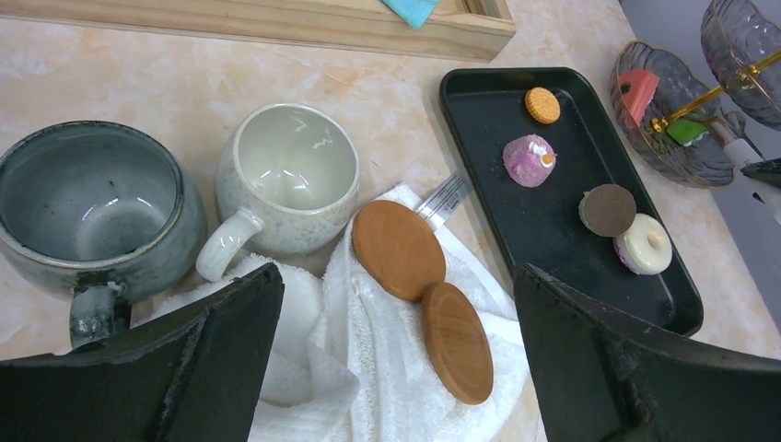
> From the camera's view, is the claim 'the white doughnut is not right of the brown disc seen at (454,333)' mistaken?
Yes
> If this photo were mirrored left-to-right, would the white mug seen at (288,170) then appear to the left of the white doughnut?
No
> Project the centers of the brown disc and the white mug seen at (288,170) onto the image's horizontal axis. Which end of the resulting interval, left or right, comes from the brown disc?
Right
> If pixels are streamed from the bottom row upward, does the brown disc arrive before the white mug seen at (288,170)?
Yes
